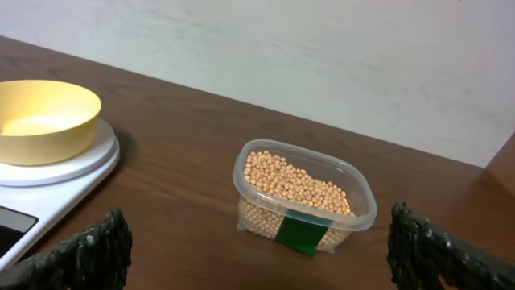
Query: If the hand keeps moving straight where it points, how far until the fingertips are level with the green label? (Unit: inches) Roughly is fine. Number only.
Result: 6
Query: Tell me whether the pale-yellow bowl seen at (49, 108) sits left of the fingers. True or false?
Result: true
Query: Does the green label appear on the left or right relative to the tool tip?
Result: right
